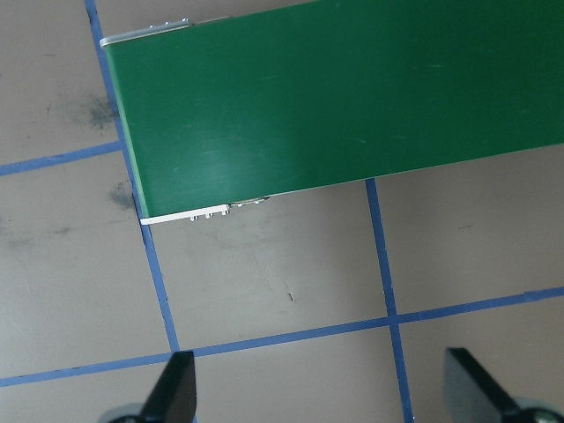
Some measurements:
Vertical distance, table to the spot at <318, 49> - 7.1 cm.
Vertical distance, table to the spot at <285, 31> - 7.0 cm.
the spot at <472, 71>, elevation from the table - 7.1 cm.
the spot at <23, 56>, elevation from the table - 0.0 cm.
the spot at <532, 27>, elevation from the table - 7.0 cm.
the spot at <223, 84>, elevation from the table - 7.0 cm.
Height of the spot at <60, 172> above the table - 0.0 cm.
